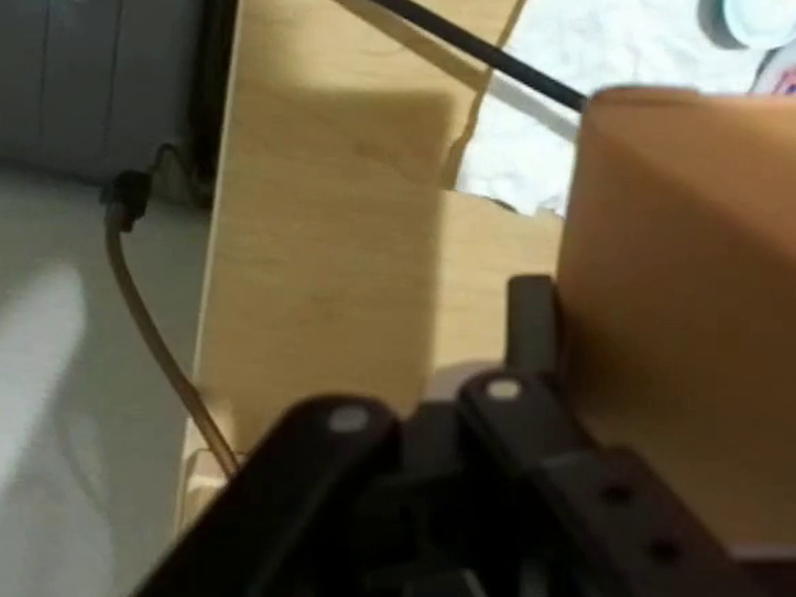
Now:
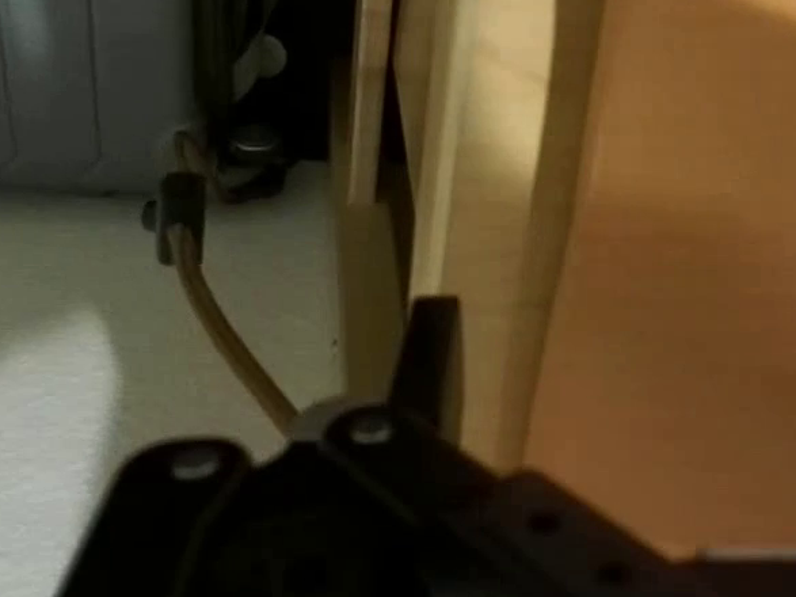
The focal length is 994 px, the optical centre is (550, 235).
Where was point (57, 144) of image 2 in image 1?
[75, 138]
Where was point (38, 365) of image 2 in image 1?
[27, 308]
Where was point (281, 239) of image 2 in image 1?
hidden
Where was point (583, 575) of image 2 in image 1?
on the gripper
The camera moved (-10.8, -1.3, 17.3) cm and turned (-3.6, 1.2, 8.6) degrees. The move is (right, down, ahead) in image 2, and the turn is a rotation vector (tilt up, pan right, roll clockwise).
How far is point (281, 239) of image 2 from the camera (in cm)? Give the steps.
In image 1: hidden, so can't triangulate
Depth ≈ 84.8 cm
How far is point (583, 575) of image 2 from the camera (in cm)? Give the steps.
In image 1: it moves with the camera, so can't triangulate
Depth ≈ 8.5 cm
